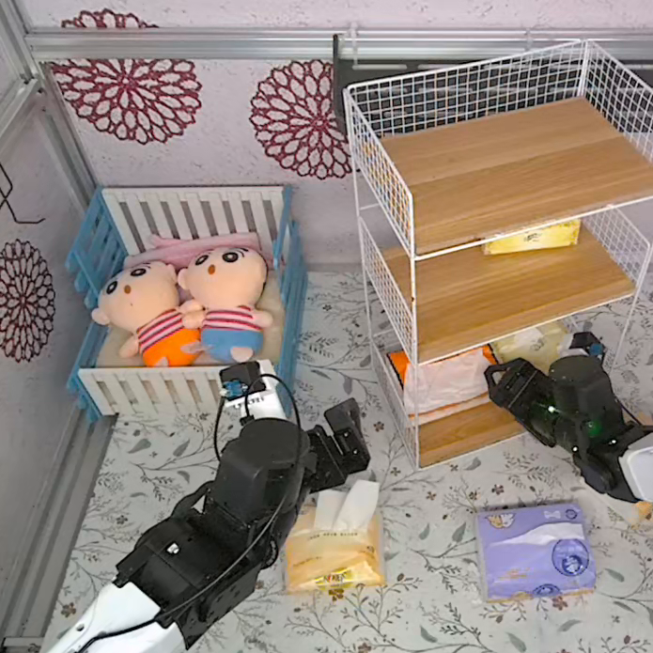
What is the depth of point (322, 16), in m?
0.938
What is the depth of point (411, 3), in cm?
92.9
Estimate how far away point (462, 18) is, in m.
0.948
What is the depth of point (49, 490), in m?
1.024
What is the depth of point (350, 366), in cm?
111.3
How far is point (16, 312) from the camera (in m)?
0.966
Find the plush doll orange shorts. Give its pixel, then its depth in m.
(145, 302), 1.020 m
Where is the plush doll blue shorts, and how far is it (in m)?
(228, 286), 1.009 m
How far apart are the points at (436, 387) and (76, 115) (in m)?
0.674
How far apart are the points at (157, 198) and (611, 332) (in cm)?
75.0
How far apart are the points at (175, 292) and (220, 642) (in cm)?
49.3
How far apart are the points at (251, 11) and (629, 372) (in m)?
0.760
